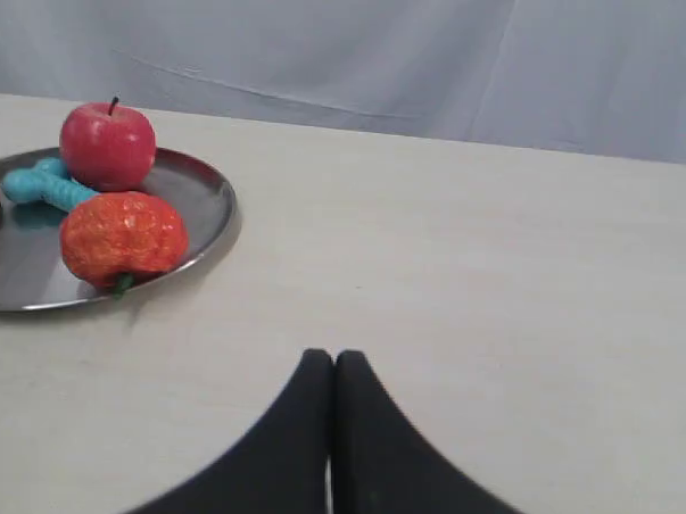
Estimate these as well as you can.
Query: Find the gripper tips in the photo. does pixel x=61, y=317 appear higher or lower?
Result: Higher.
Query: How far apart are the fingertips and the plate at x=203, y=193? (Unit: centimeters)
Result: 42.5 cm.
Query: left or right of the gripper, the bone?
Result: Left.
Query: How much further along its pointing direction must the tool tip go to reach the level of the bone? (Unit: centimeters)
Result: 36.9 cm.
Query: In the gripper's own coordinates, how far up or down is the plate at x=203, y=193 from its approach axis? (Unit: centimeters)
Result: Down 5.9 cm.
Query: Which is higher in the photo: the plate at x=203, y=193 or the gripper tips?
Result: The plate at x=203, y=193.
